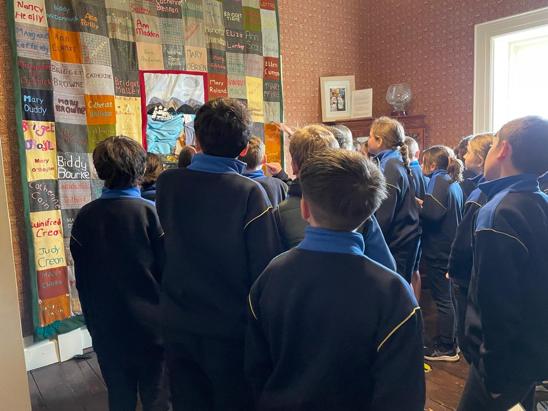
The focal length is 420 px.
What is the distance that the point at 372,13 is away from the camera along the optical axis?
16.0ft

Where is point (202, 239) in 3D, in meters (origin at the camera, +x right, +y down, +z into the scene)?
(-0.22, 0.11, 1.33)

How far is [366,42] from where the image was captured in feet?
16.2

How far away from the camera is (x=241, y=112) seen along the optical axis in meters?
1.34

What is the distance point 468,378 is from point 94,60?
285cm

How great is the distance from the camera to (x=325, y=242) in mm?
937

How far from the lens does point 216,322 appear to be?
52.4 inches

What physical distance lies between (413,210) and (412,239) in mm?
181

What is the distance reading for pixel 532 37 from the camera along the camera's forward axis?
154 inches

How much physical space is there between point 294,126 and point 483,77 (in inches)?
74.0

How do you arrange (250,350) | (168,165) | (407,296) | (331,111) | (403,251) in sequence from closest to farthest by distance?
1. (407,296)
2. (250,350)
3. (403,251)
4. (168,165)
5. (331,111)

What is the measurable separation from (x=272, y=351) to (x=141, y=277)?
760 millimetres

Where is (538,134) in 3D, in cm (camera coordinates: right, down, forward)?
(85, -23, 136)

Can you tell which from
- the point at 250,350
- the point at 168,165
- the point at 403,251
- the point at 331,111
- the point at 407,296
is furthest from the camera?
the point at 331,111

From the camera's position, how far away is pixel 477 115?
4121 millimetres

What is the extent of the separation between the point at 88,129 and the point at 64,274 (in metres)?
0.99

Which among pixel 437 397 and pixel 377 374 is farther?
pixel 437 397

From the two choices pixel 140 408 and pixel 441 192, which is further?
pixel 441 192

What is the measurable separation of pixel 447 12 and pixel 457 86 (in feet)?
2.49

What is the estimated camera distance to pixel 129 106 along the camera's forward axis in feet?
10.1

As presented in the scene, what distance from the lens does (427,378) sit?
239 cm

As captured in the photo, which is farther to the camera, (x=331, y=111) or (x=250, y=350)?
(x=331, y=111)

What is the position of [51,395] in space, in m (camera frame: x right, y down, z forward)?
(-1.22, 1.04, 2.31)
